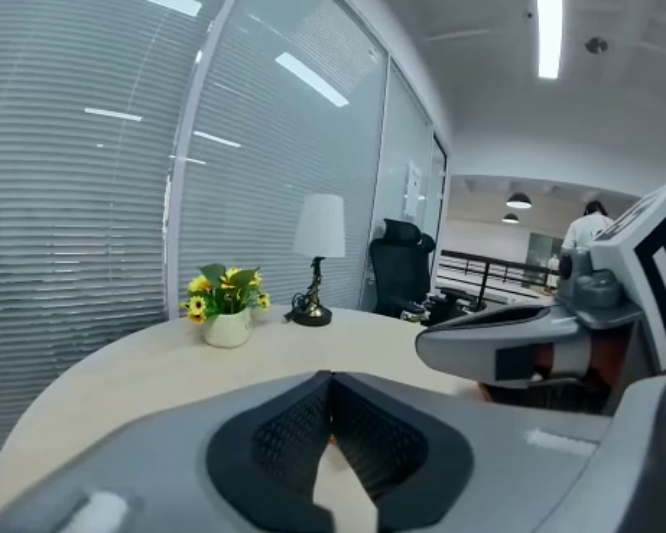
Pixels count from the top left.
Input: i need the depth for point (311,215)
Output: The depth is 23.0 inches.
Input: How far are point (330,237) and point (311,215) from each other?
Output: About 3.1 inches, straight-line.
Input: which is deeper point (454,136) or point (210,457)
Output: Point (454,136) is further away.
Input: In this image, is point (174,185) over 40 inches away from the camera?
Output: no
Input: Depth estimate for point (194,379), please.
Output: Close to 12.5 inches.
